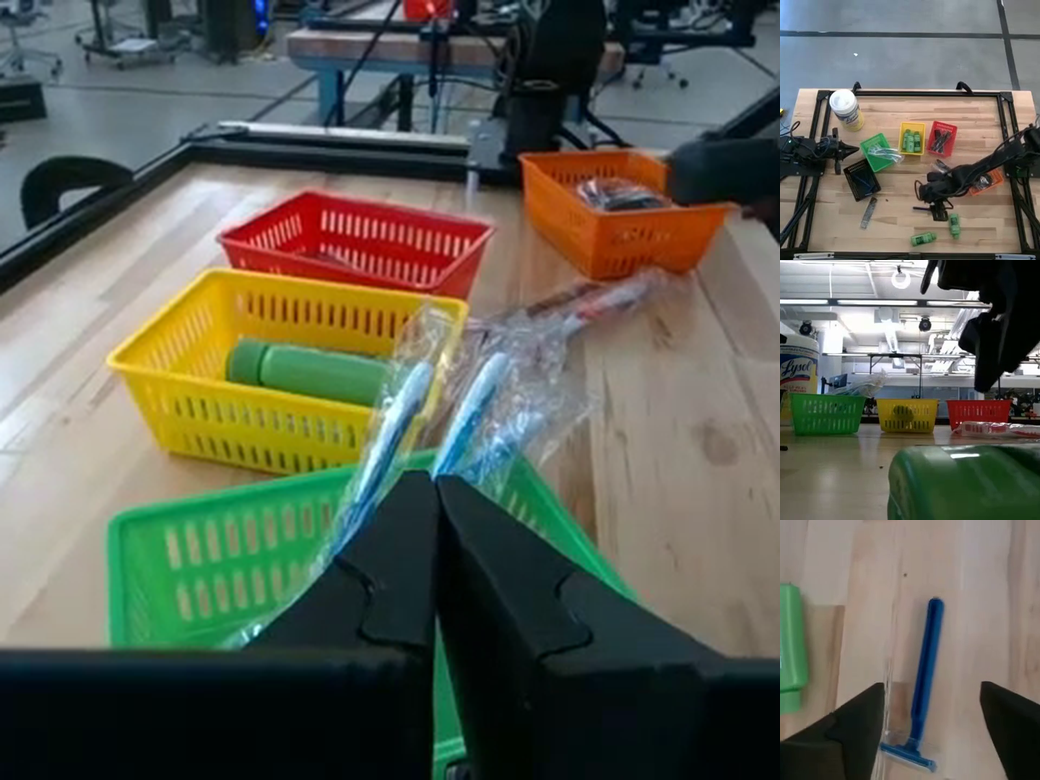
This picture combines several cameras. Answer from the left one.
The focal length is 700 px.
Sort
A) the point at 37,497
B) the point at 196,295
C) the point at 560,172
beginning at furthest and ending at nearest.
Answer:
1. the point at 560,172
2. the point at 196,295
3. the point at 37,497

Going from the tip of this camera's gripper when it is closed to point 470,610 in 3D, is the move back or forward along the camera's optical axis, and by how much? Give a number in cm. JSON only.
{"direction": "back", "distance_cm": 3.2}

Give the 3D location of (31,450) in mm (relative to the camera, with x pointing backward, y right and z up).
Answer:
(-373, -195, -33)

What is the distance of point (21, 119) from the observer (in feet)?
12.60

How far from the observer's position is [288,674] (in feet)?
0.11

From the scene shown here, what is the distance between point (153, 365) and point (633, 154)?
0.49 m

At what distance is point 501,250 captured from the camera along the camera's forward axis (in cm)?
61.2

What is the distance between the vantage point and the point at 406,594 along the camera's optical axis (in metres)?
0.07

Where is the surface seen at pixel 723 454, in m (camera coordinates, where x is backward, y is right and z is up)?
(-0.381, 0.178, -0.034)

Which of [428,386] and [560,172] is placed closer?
[428,386]

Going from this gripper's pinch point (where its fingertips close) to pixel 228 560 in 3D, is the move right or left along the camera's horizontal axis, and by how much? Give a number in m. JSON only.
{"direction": "left", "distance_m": 0.067}

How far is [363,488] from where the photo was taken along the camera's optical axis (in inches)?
10.31

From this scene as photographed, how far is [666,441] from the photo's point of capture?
39.0cm

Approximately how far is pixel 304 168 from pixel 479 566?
77.3 cm

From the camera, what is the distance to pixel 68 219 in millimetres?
608

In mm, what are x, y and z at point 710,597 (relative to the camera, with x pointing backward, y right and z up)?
(-302, 136, -88)

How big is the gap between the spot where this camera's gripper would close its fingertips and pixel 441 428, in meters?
0.17

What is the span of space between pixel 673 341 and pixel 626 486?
0.540 ft

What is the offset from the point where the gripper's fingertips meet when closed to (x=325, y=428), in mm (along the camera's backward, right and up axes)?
(-213, -36, 3)

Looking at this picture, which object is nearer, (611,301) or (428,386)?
(428,386)

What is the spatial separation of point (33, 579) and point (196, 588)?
0.09 meters

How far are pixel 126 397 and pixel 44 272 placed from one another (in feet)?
0.70

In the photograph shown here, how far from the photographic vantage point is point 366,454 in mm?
269

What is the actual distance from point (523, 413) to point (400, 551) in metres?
0.21

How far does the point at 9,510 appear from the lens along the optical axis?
1.093 ft

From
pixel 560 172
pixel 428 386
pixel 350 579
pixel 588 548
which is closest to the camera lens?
pixel 350 579
